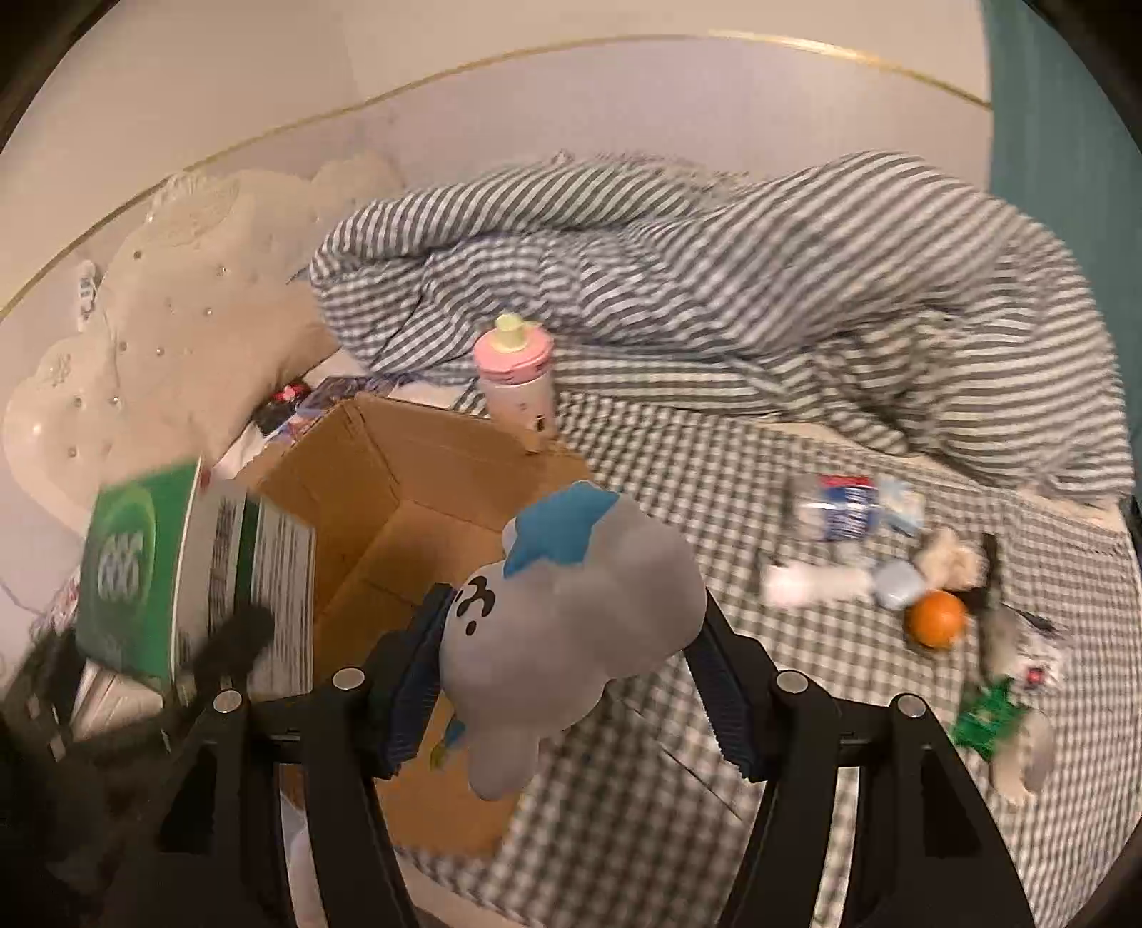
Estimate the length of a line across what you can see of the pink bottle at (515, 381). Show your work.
True size ≈ 7.7 cm
Endpoints: (480, 383), (553, 380)
Size in the image = √((553 - 480)² + (383 - 380)²) = 73 px
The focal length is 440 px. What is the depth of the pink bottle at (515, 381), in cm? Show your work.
Depth = focal length × true size / size in the image = 440 × 7.7 / 73 = 46.4 cm
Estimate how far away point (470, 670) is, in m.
0.08
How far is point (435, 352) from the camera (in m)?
0.57
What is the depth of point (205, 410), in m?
0.57
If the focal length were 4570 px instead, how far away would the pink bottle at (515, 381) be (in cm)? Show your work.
Depth = focal length × true size / size in the image = 4570 × 7.7 / 73 = 482.0 cm
